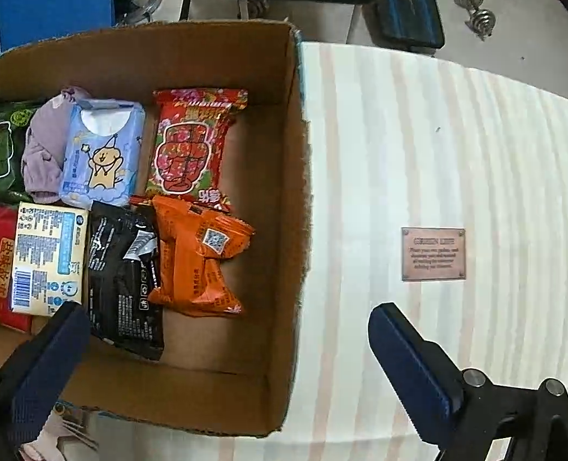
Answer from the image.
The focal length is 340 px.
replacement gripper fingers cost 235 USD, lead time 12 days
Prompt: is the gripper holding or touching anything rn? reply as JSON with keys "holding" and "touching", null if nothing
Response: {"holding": null, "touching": null}

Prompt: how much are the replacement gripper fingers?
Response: 235 USD

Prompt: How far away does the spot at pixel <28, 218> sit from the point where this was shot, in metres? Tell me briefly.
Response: Close to 0.220 m.

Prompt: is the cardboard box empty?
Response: No, it has several packets in it.

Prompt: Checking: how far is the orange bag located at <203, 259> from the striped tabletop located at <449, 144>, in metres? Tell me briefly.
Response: Straight line: 0.282 m.

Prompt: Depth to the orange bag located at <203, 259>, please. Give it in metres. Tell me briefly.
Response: Approximately 0.252 m.

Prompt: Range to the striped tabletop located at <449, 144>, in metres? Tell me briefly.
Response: It's roughly 0.327 m from the lens.

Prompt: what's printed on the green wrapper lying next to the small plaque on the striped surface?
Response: No green wrapper there, just the plaque.

